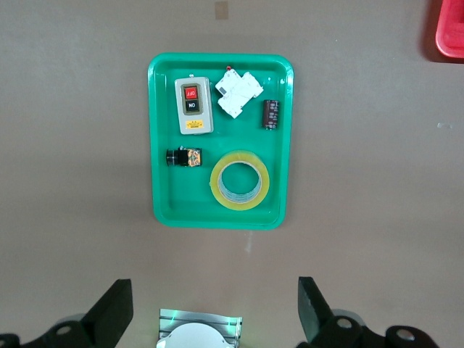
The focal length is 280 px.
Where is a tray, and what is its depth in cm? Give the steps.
Location: (184, 202)
Opposite edges: (215, 228), (221, 53)
Apparent size = sqrt((221 - 215)^2 + (228 - 53)^2) = 175 px
Physical size: about 33.2 cm
Distance from the camera = focal length * physical size / apparent size = 280 * 33.2 / 175 = 53.1 cm
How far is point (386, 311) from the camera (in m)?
0.634
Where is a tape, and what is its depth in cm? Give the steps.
Location: (233, 201)
Opposite edges: (210, 180), (269, 180)
Apparent size = 269 - 210 = 59 px
Physical size: about 10.9 cm
Distance from the camera = focal length * physical size / apparent size = 280 * 10.9 / 59 = 51.7 cm
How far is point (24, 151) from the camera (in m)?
0.575
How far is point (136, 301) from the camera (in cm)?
65.0
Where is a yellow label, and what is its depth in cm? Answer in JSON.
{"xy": [197, 123], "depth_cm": 50.1}
